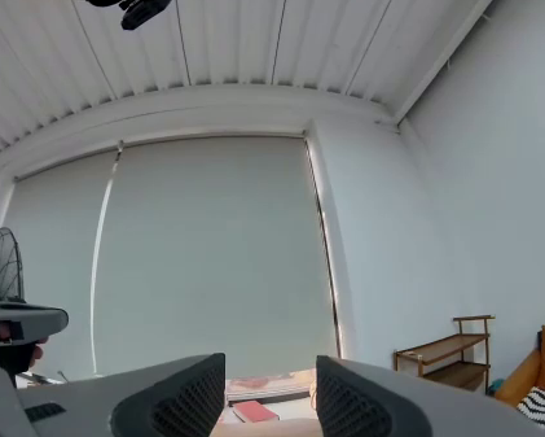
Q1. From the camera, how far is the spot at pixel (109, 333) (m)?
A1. I'd say 0.933 m.

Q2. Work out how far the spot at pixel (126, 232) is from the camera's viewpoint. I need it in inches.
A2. About 49.2 in from the camera.

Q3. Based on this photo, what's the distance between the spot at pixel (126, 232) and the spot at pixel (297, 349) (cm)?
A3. That's roughly 146.6 cm.

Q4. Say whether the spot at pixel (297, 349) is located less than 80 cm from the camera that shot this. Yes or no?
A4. No

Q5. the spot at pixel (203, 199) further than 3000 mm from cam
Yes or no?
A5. No

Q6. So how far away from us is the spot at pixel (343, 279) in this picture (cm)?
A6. The camera is 118.6 cm from the spot at pixel (343, 279).

